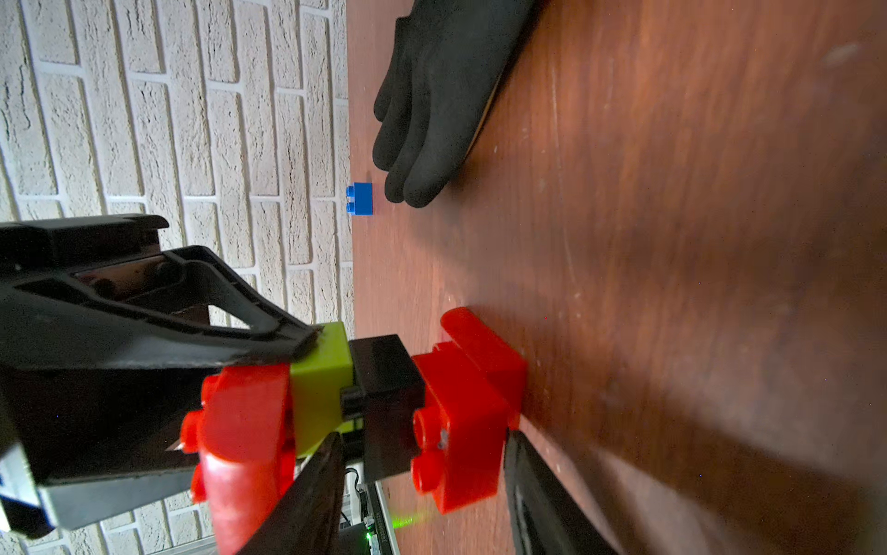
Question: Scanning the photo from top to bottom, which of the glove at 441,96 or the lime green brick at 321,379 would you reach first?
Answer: The glove

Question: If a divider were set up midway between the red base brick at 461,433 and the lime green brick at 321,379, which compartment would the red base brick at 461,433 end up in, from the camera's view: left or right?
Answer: Right

